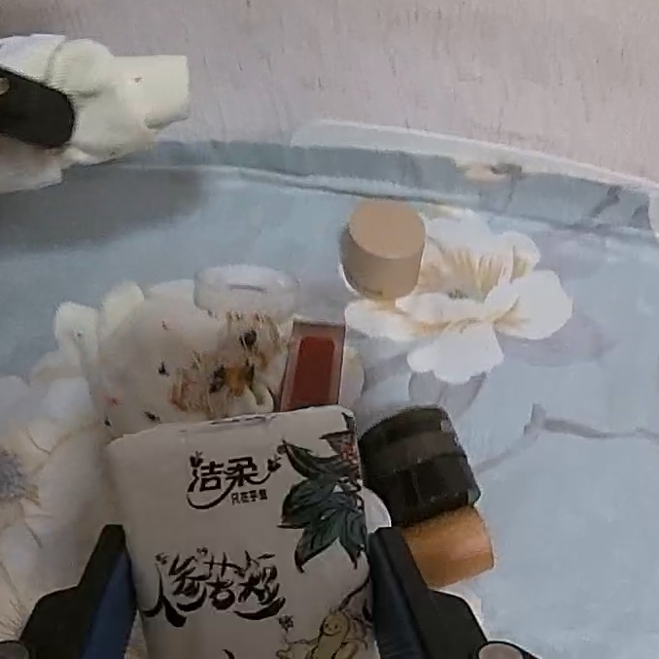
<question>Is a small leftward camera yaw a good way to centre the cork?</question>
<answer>No</answer>
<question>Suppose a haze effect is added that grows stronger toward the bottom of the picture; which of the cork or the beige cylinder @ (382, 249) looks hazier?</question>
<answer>The cork</answer>
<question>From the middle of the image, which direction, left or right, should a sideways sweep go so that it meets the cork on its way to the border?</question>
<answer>Right</answer>
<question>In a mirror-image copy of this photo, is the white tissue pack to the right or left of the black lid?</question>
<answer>Right</answer>
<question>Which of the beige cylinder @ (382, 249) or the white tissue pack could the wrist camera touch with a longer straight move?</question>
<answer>The beige cylinder</answer>
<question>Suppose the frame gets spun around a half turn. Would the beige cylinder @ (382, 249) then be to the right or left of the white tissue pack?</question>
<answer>Left</answer>
